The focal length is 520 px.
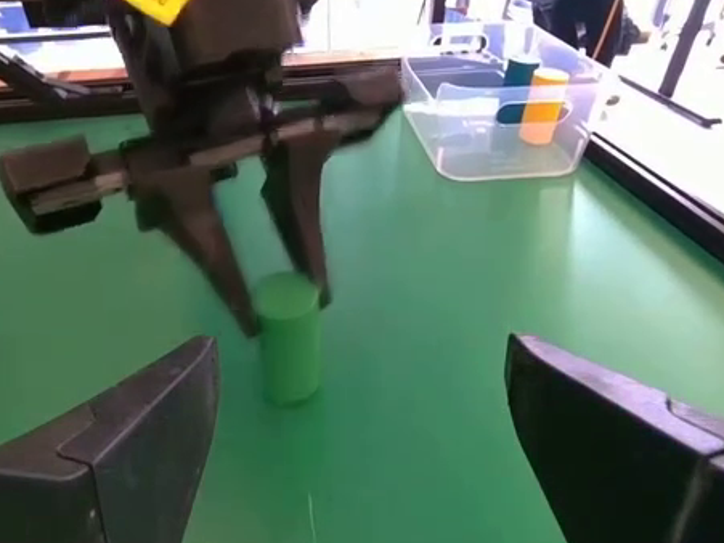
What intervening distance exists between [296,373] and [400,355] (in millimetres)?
66

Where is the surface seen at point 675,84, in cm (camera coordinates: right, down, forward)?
(173.6, -104.5, 302.3)

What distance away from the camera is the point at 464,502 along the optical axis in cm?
22.4

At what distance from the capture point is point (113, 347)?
0.281 metres

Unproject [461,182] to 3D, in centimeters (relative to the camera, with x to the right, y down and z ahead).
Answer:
(8.3, -7.5, 44.7)

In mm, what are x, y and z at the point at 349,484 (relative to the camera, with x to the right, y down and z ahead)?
(-6, 92, 227)

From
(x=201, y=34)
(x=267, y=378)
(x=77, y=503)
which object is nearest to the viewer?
(x=77, y=503)

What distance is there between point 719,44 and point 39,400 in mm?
4187

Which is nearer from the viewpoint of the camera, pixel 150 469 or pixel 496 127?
pixel 150 469

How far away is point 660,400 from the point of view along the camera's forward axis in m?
0.078

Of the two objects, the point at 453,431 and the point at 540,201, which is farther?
the point at 540,201

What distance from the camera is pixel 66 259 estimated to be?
1.123ft

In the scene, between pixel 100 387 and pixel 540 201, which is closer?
pixel 100 387

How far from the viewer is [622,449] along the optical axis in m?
0.074

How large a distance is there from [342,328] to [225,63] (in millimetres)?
160

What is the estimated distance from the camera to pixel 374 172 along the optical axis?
0.455 m

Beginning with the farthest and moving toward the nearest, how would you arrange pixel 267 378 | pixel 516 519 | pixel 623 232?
pixel 623 232, pixel 267 378, pixel 516 519

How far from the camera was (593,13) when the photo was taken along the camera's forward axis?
2.699 meters

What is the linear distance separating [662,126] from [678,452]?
0.553m

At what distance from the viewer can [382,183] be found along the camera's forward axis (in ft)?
1.444

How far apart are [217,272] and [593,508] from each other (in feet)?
0.546

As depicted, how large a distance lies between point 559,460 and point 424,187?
36.7cm

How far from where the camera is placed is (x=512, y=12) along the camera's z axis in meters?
2.833
